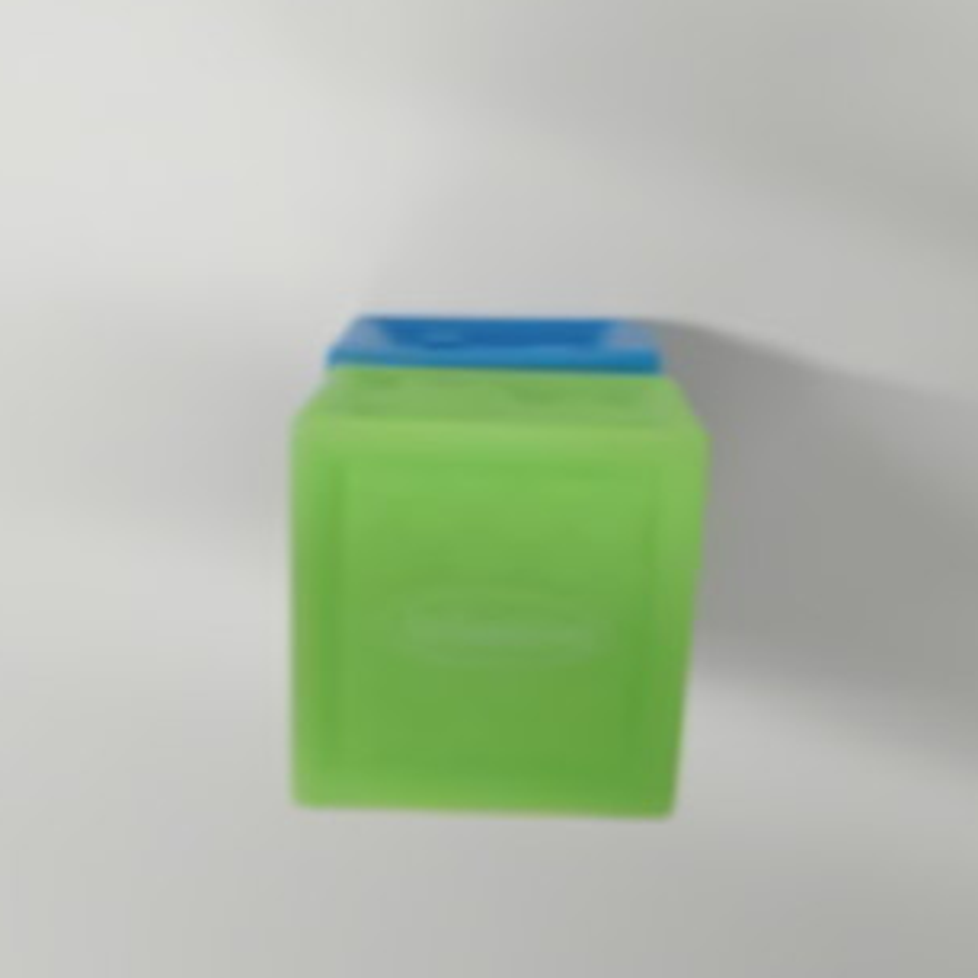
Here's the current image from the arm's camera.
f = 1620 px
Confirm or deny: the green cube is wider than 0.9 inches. yes
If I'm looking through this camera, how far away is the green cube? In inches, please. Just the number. 8
